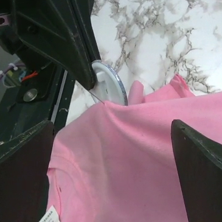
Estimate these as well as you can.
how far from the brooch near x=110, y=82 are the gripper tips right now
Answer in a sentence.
From the fingertips, the distance to the brooch near x=110, y=82 comes to 2.7 cm.

